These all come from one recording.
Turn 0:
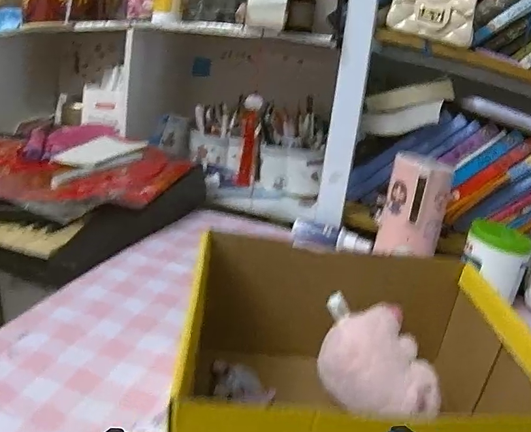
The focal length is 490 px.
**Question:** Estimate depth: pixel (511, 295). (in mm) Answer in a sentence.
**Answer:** The camera is 593 millimeters from pixel (511, 295).

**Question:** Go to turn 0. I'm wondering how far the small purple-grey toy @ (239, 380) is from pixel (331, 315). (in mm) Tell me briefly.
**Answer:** Looks like 120 millimeters.

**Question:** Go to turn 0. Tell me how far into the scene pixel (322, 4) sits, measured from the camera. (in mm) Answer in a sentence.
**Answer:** I'd estimate 775 millimeters.

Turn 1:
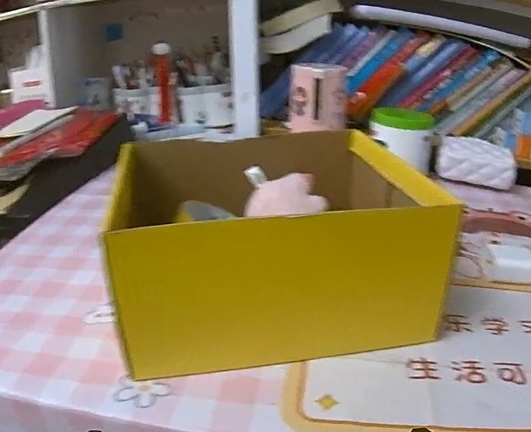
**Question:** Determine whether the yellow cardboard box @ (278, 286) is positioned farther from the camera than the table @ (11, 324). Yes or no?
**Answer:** no

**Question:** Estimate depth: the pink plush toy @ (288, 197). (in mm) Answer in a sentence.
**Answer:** The pink plush toy @ (288, 197) sits about 448 millimeters away.

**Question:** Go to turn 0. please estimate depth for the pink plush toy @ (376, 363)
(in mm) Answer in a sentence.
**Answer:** It's roughly 344 millimeters from the lens.

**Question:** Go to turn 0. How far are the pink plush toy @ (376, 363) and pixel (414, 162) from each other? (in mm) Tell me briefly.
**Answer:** Straight line: 336 millimeters.

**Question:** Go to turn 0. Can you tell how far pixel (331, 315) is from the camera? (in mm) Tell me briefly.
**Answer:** Depth: 420 millimeters.

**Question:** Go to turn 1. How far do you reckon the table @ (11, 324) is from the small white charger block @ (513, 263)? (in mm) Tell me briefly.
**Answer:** Roughly 482 millimeters in a straight line.

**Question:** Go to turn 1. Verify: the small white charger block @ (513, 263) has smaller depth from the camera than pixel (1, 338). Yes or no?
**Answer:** no

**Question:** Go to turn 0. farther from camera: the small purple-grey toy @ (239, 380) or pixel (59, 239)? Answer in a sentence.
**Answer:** Pixel (59, 239) is deeper.

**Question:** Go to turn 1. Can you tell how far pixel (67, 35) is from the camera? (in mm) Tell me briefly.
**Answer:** 933 millimeters.

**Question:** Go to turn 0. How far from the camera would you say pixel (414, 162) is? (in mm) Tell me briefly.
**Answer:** Looks like 607 millimeters.

